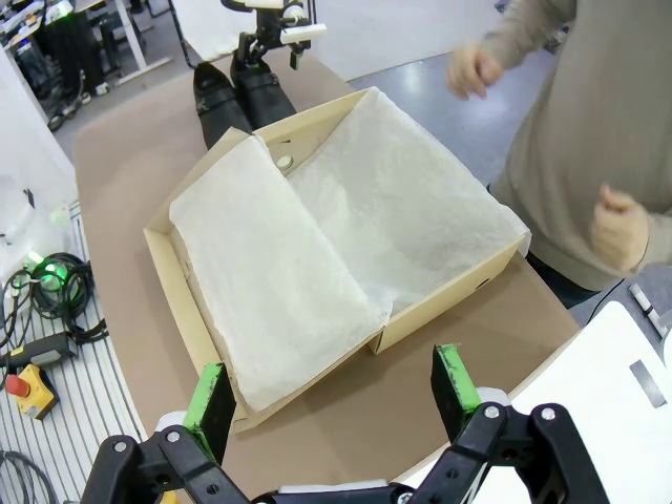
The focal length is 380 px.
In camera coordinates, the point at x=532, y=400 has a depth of 0.297 metres.
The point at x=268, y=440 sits 0.430 metres from the camera.
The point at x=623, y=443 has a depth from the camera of 0.283 metres.
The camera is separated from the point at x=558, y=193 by 0.471 metres.
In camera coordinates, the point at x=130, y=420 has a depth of 0.556 metres.
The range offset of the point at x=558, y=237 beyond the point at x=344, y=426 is 0.076 metres.
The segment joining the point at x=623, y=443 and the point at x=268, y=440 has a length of 0.410 metres.
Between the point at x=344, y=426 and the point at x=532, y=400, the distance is 0.222 metres.
